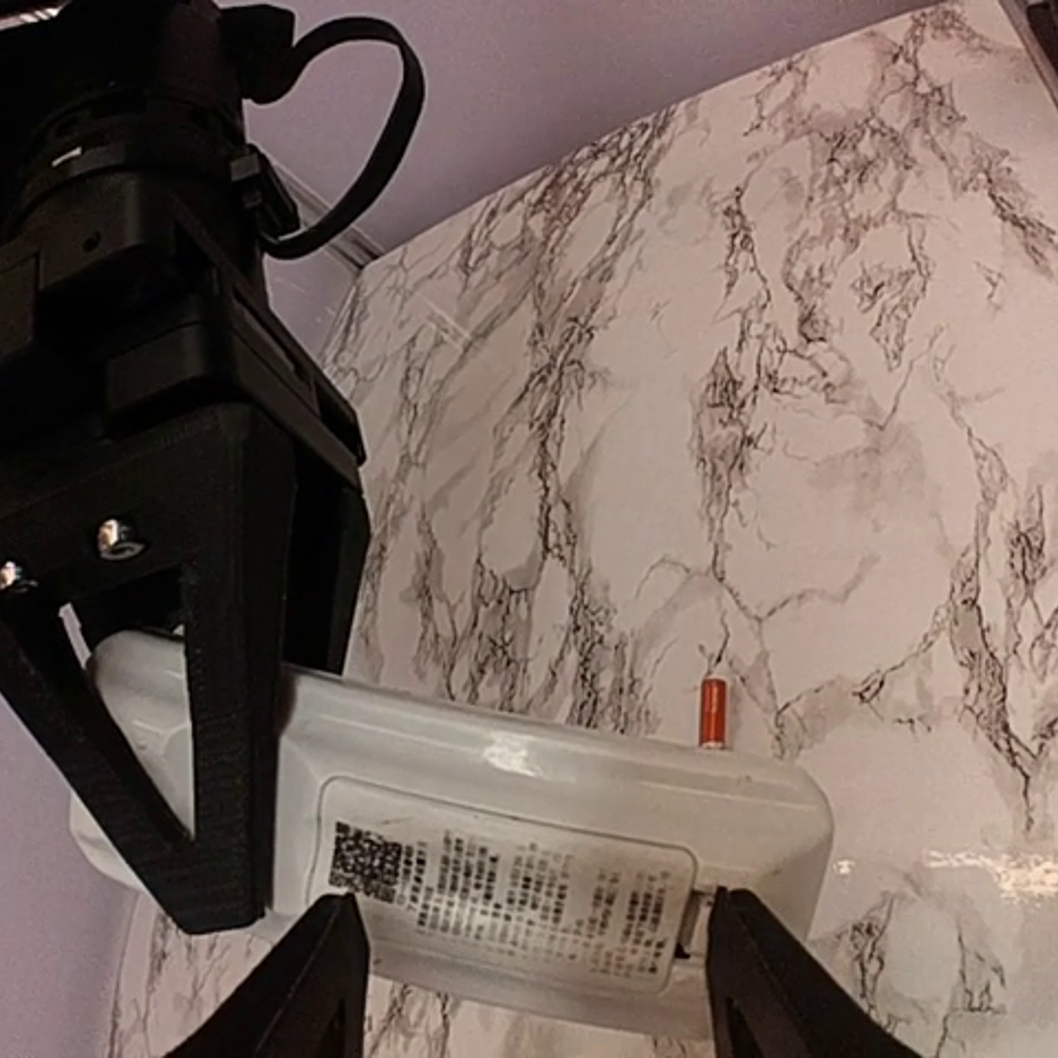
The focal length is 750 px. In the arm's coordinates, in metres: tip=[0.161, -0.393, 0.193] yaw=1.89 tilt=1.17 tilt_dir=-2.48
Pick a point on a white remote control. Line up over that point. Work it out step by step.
White remote control: pixel (536, 816)
Spot straight below the gripper: (561, 934)
Offset right in the picture ≈ 0.002 m
Offset up in the picture ≈ 0.016 m
Picture right, in the arm's axes = (cos(yaw), sin(yaw)) = (cos(1.89), sin(1.89)) = (-0.314, 0.949)
Picture up, in the arm's axes = (-sin(yaw), cos(yaw)) = (-0.949, -0.314)
Move = offset right * picture right + offset up * picture up = 0.002 * (-0.314, 0.949) + 0.016 * (-0.949, -0.314) = (-0.016, -0.003) m
Target = tip + move = (0.161, -0.393) + (-0.016, -0.003) = (0.145, -0.396) m
Distance to move = sqrt((-0.016)^2 + (-0.003)^2) = 0.016 m
Lined up before the move (within 0.02 m)? 0.016 < 0.02, so yes
